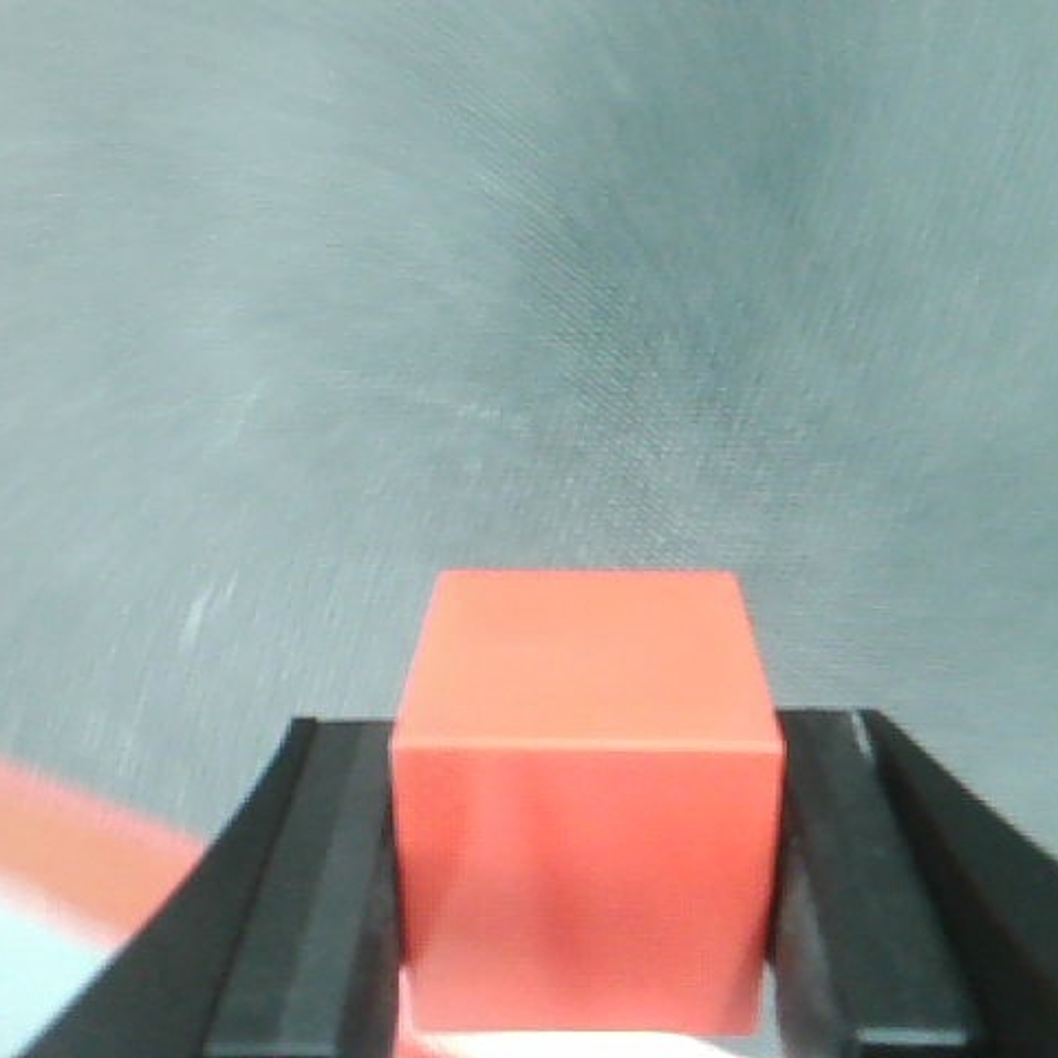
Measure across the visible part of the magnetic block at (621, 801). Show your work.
Physical size ≈ 3.4 cm
Edge pixels: (394, 798), (778, 804)
Size in pixels = √((778 - 394)² + (804 - 798)²) = 384 px
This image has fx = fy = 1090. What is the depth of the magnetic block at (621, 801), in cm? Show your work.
Depth = focal length × physical size / size in pixels = 1090 × 3.4 / 384 = 9.7 cm
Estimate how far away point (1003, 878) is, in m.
0.084
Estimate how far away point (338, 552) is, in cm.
23.8
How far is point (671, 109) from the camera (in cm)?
22.0
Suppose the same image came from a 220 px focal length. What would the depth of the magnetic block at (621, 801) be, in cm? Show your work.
Depth = focal length × physical size / size in pixels = 220 × 3.4 / 384 = 1.9 cm
